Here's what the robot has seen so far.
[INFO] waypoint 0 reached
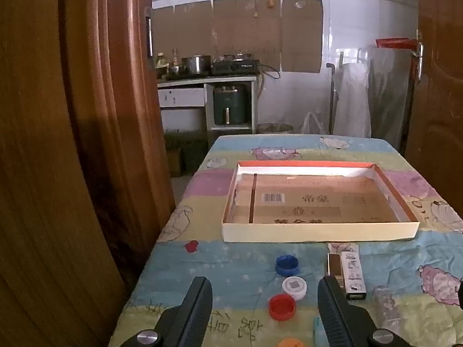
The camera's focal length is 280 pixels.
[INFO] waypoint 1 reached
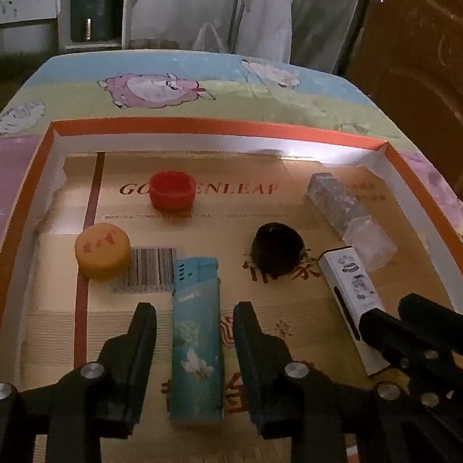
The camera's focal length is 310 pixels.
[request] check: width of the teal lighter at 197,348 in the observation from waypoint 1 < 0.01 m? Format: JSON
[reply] {"answer": false}
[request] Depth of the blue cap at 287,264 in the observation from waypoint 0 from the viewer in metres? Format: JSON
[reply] {"answer_m": 0.351}
